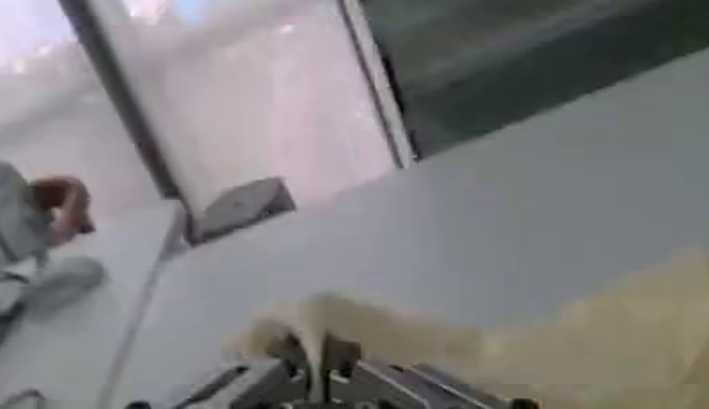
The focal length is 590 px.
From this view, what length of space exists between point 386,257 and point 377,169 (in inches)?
53.15

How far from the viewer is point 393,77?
1038 millimetres

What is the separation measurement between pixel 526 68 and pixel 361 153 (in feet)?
1.751

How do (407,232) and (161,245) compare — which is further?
(161,245)

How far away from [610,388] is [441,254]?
0.185 metres

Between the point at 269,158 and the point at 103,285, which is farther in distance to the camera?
the point at 269,158

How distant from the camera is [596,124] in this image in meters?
0.568

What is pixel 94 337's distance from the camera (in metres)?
0.549

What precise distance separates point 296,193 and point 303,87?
0.338 metres

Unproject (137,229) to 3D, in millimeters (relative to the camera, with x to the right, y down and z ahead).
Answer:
(-305, 35, 783)

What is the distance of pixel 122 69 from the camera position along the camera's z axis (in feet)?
5.447

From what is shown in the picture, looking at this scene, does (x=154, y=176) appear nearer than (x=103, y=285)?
No

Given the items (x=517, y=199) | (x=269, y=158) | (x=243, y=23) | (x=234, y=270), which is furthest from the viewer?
(x=269, y=158)

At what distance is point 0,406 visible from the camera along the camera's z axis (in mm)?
487

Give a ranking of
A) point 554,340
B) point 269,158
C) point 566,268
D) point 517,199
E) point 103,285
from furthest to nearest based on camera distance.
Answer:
point 269,158, point 103,285, point 517,199, point 566,268, point 554,340

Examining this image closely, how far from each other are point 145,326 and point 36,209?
43.27 inches

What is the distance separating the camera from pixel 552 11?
117.0cm

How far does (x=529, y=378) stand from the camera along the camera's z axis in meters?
0.325

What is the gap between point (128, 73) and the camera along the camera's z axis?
166.7 centimetres

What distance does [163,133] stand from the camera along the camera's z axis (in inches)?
68.82

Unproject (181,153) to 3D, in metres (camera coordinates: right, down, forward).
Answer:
(-0.545, -0.160, 1.777)

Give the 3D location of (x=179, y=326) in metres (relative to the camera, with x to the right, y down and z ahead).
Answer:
(-0.158, 0.110, 0.509)

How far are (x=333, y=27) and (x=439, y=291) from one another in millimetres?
1349
